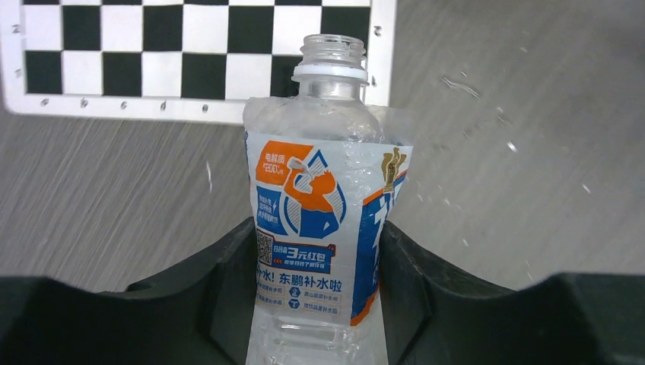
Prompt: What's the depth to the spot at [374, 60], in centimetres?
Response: The depth is 25 cm.

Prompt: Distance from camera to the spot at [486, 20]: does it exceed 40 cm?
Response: nope

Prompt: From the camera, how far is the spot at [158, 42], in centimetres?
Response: Looks like 27 cm.

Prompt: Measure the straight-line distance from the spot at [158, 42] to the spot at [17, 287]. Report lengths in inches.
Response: Estimated: 11 in.

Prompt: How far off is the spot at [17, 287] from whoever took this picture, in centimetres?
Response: Around 3 cm.

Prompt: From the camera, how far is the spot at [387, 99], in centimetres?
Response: Looks like 25 cm.

